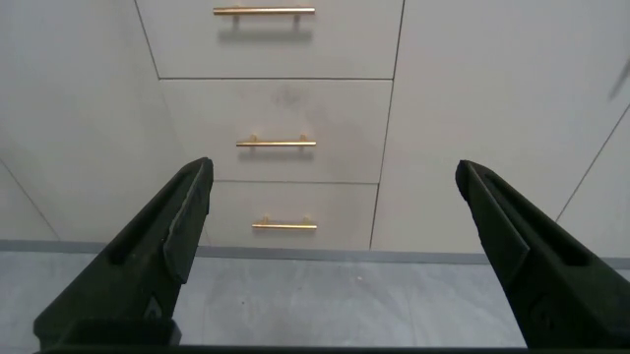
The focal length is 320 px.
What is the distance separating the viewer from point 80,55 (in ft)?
1.76

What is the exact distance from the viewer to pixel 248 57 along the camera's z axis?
532mm

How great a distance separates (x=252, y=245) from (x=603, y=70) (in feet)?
2.65

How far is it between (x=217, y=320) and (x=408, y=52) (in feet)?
2.27

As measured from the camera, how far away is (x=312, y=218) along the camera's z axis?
0.78 m

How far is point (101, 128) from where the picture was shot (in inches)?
24.81

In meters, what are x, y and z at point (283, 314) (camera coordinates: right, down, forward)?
(-0.070, 0.325, 0.759)

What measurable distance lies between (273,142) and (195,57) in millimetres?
202

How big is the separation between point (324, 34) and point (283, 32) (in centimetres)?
6.5

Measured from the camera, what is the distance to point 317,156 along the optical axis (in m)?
0.66

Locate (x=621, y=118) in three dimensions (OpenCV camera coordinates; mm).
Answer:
(563, -107, 585)

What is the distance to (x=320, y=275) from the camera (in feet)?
2.67

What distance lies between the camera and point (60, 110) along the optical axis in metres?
0.61

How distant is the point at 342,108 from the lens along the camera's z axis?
586 mm

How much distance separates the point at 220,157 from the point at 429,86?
423mm

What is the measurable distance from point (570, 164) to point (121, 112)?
0.90 meters

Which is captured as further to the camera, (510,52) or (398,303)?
(398,303)

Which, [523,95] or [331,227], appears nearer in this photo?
[523,95]

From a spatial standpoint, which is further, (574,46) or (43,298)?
(43,298)

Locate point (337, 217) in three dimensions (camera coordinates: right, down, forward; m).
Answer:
(0.056, 0.098, 0.769)

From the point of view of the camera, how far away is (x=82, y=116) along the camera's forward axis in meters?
0.62
